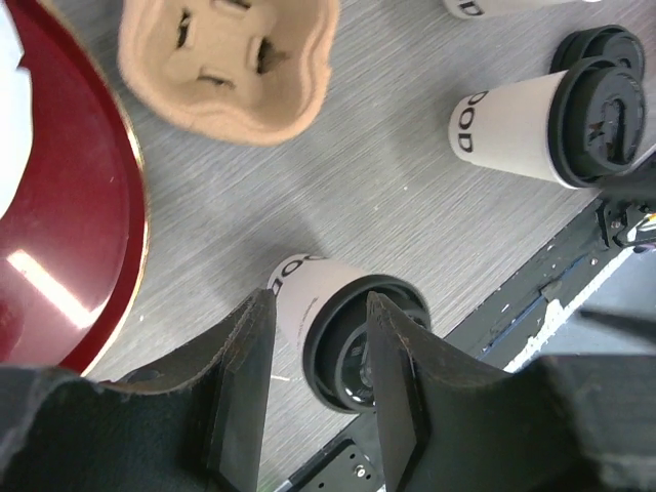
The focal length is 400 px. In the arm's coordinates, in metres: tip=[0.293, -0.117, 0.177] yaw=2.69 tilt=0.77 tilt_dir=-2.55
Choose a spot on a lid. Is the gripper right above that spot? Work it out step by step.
Lid: pixel (598, 120)
Where the gripper would land: (221, 226)
Gap right in the image: about 0.221 m
Gap up in the image: about 0.075 m
Image right, in the arm's axes = (cos(yaw), sin(yaw)) = (cos(2.69), sin(2.69)) = (-0.900, 0.436)
Image up, in the arm's axes = (-sin(yaw), cos(yaw)) = (-0.436, -0.900)
Move = gap right * image right + gap up * image up = 0.221 * (-0.900, 0.436) + 0.075 * (-0.436, -0.900) = (-0.232, 0.029) m
New position = tip + move = (0.293, -0.117) + (-0.232, 0.029) = (0.061, -0.088) m
Length of the move = sqrt((-0.232)^2 + 0.029^2) = 0.234 m
Lined up (within 0.02 m)? 0.234 >= 0.02, so no
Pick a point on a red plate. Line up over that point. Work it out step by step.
Red plate: pixel (74, 226)
Where the gripper would land: (221, 226)
Gap right in the image: about -0.092 m
Gap up in the image: about 0.008 m
Image right, in the arm's axes = (cos(yaw), sin(yaw)) = (cos(2.69), sin(2.69)) = (-0.900, 0.436)
Image up, in the arm's axes = (-sin(yaw), cos(yaw)) = (-0.436, -0.900)
Move = gap right * image right + gap up * image up = -0.092 * (-0.900, 0.436) + 0.008 * (-0.436, -0.900) = (0.079, -0.047) m
New position = tip + move = (0.293, -0.117) + (0.079, -0.047) = (0.372, -0.164) m
Length of the move = sqrt(0.079^2 + (-0.047)^2) = 0.092 m
Lined up before the move (within 0.02 m)? 0.092 >= 0.02, so no
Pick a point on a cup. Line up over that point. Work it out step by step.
Cup: pixel (568, 128)
Where the gripper would land: (221, 226)
Gap right in the image: about 0.203 m
Gap up in the image: about 0.070 m
Image right, in the arm's axes = (cos(yaw), sin(yaw)) = (cos(2.69), sin(2.69)) = (-0.900, 0.436)
Image up, in the arm's axes = (-sin(yaw), cos(yaw)) = (-0.436, -0.900)
Move = gap right * image right + gap up * image up = 0.203 * (-0.900, 0.436) + 0.070 * (-0.436, -0.900) = (-0.213, 0.026) m
New position = tip + move = (0.293, -0.117) + (-0.213, 0.026) = (0.080, -0.091) m
Length of the move = sqrt((-0.213)^2 + 0.026^2) = 0.215 m
Lined up before the move (within 0.02 m)? 0.215 >= 0.02, so no
